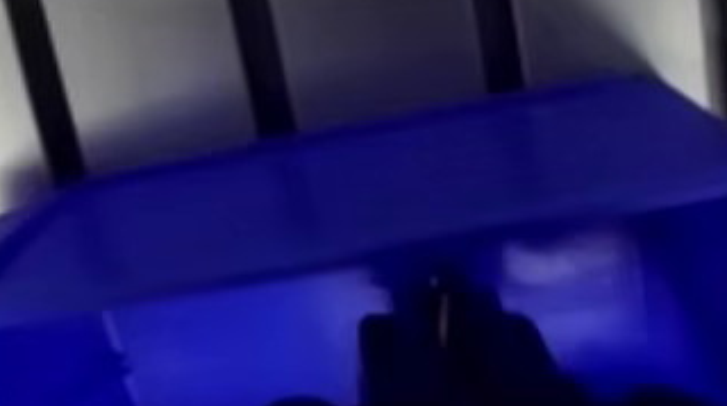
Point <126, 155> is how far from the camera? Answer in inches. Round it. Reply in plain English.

It's about 8 in away.

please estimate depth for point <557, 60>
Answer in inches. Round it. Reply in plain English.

Around 7 in.

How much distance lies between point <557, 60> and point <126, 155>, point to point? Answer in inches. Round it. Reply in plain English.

Best guess: 4 in.

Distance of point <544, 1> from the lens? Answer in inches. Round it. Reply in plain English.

About 7 in.

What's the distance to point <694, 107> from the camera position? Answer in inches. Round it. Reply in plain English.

6 in.

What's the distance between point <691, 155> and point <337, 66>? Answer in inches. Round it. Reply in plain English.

Looks like 3 in.

